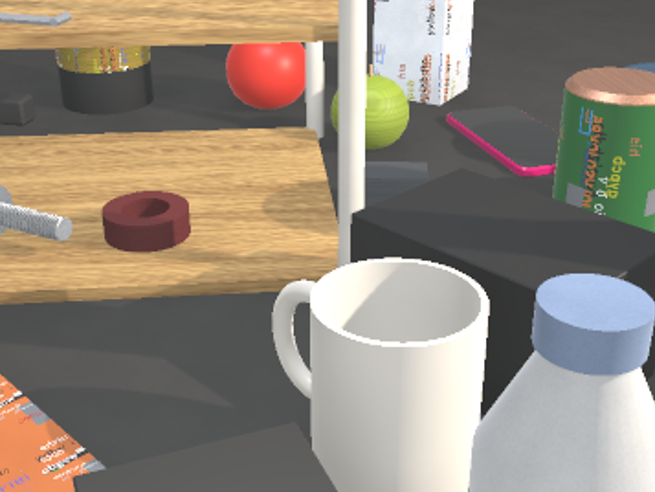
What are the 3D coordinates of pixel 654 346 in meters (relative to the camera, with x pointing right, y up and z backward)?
(0.168, -0.052, -0.483)

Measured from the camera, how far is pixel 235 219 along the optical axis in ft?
2.15

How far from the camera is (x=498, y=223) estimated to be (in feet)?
1.57

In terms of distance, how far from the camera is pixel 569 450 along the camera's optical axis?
0.784ft

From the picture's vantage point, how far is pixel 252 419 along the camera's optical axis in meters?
0.46

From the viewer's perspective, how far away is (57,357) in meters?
0.51

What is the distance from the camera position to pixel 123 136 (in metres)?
0.81

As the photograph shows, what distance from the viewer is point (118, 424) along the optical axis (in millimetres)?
460

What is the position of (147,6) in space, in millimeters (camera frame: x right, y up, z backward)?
(-106, 141, -555)

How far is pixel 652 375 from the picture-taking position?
1.621 ft

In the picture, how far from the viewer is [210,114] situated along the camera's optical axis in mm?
885
